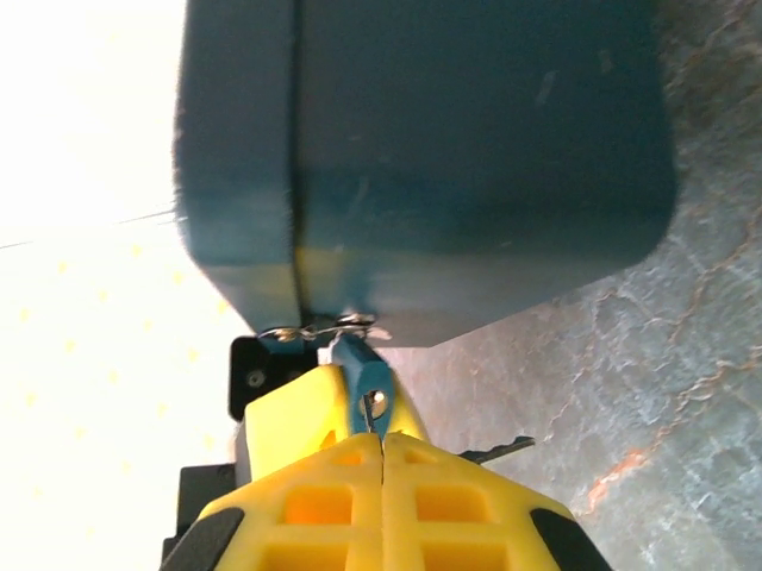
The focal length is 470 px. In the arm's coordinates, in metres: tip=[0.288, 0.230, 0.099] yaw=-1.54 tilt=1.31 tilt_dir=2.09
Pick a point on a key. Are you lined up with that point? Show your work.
Key: pixel (369, 412)
Where the gripper would land if lowered straight down: (726, 348)
Offset right in the image ≈ -0.019 m
Offset up in the image ≈ -0.022 m
Image right, in the arm's axes = (cos(yaw), sin(yaw)) = (cos(-1.54), sin(-1.54)) = (0.031, -1.000)
Image up, in the arm's axes = (-sin(yaw), cos(yaw)) = (1.000, 0.031)
Move = offset right × image right + offset up × image up = -0.019 × (0.031, -1.000) + (-0.022) × (1.000, 0.031) = (-0.023, 0.018) m
Goal = tip + move = (0.288, 0.230) + (-0.023, 0.018) = (0.265, 0.248) m
Distance to move = √((-0.023)² + 0.018²) = 0.029 m
Lined up (within 0.02 m)? 0.029 ≥ 0.02, so no
